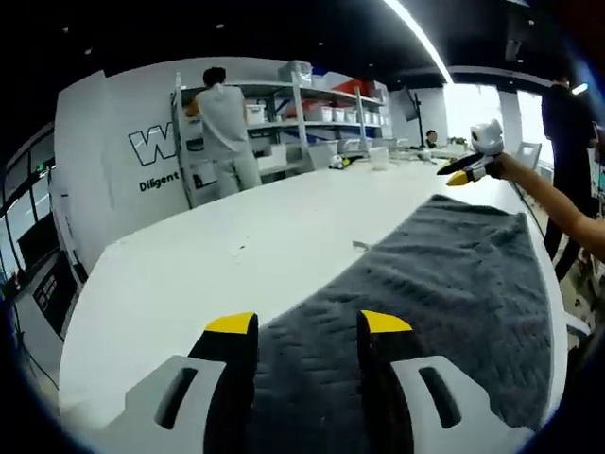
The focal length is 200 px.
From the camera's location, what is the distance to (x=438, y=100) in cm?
409.8

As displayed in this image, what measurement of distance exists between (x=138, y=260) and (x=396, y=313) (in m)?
0.59

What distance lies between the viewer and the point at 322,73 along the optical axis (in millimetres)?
3317

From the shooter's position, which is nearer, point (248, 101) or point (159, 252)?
point (159, 252)

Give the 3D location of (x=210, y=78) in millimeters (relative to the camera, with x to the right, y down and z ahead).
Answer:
(-884, -1359, 1315)

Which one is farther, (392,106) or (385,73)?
(392,106)

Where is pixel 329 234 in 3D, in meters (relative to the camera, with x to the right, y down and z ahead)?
(0.047, 0.015, 0.406)

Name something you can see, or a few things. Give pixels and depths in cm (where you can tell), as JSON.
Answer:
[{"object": "bare forearm", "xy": [558, 209]}, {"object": "white tabletop", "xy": [236, 255], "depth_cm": 37.0}, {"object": "dark grey towel", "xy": [444, 303], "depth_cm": 17.7}]

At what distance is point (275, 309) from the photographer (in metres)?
0.23

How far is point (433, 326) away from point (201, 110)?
77.09 inches

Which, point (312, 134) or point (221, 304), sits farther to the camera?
point (312, 134)

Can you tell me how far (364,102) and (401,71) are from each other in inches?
70.17

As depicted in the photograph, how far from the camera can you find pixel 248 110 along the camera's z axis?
1915mm

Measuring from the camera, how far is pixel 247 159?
5.444 ft

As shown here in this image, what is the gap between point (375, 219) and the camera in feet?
1.45

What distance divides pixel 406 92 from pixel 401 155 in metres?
1.05

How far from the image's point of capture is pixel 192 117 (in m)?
1.63

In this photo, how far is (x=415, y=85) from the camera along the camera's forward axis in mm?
4320
